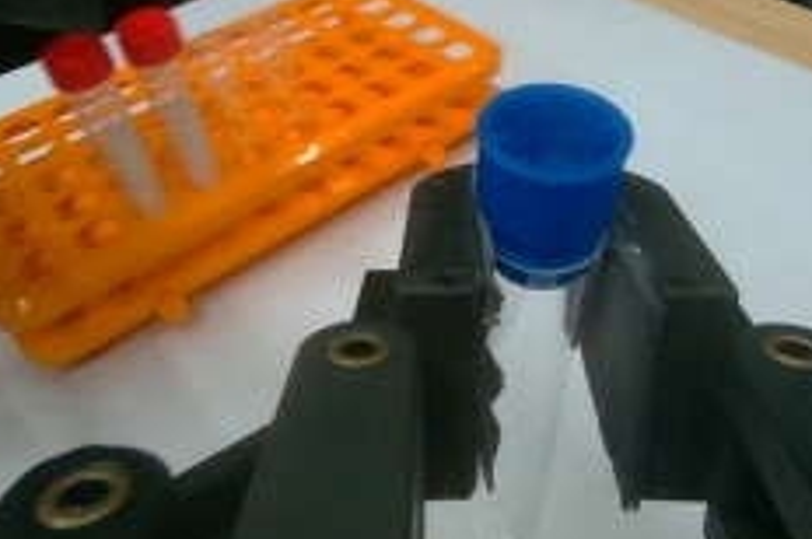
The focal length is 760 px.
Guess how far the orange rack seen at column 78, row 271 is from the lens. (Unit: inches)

Roughly 10.6 inches.

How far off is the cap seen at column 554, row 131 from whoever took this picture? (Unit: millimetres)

Roughly 69 millimetres.

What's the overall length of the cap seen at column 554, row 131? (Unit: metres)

Roughly 0.020 metres.

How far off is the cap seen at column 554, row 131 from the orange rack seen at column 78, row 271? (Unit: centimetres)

Roughly 24.9 centimetres.

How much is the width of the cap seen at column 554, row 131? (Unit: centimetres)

Roughly 1.2 centimetres.

